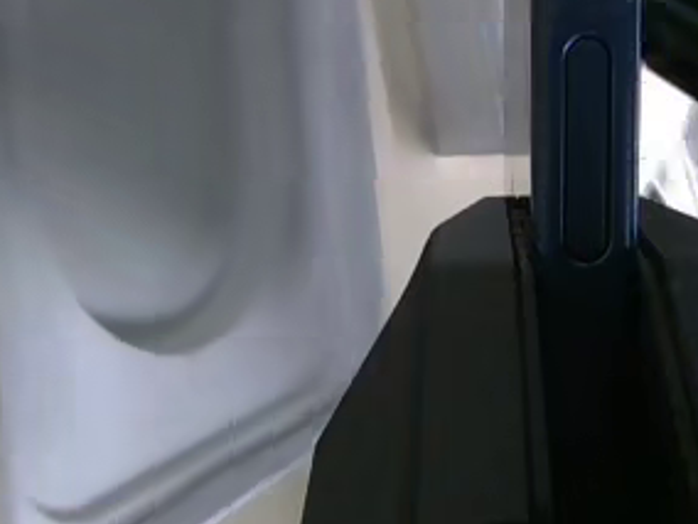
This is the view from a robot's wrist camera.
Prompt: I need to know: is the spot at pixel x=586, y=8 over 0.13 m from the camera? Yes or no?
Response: no

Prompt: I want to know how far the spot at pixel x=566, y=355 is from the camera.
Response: The camera is 0.074 m from the spot at pixel x=566, y=355.

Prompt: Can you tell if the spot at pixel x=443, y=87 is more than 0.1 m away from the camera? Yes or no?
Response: yes

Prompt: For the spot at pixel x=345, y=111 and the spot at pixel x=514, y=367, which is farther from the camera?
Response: The spot at pixel x=345, y=111 is further away.

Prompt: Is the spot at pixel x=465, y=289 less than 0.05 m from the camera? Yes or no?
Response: no

